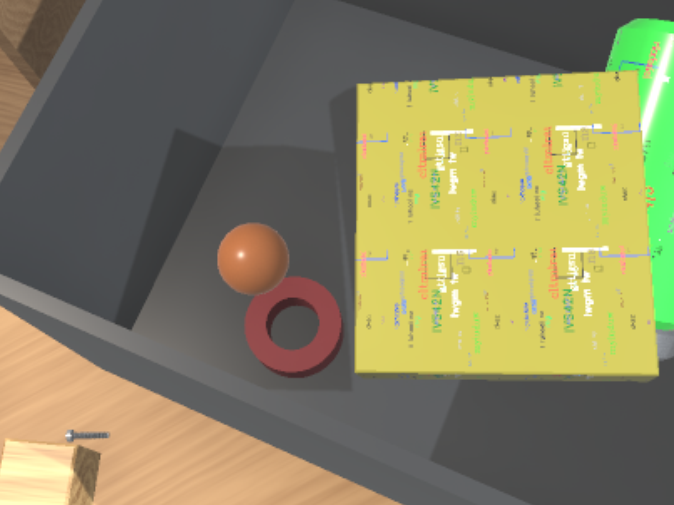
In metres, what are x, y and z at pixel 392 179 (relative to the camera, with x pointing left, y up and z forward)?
(-0.024, 0.032, 0.435)

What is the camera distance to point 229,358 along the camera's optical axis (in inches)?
23.76

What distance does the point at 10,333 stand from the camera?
0.625 m

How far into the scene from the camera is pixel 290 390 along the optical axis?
0.594m

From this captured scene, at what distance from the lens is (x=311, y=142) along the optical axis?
643 millimetres

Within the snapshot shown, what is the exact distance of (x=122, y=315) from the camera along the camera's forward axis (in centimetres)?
59.3

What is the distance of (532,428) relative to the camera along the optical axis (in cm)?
57.5

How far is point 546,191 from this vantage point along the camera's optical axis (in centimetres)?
42.3

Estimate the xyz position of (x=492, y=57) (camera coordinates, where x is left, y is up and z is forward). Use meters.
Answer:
(-0.102, 0.129, 0.649)

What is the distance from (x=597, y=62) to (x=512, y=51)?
57mm

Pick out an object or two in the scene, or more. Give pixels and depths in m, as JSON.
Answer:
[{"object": "box", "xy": [504, 229], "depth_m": 0.423}, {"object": "cube", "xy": [45, 484], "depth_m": 0.549}, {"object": "ball", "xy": [253, 258], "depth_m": 0.562}]

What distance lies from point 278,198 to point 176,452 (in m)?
0.170

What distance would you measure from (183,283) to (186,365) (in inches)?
9.64

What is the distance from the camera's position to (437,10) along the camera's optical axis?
2.084 ft
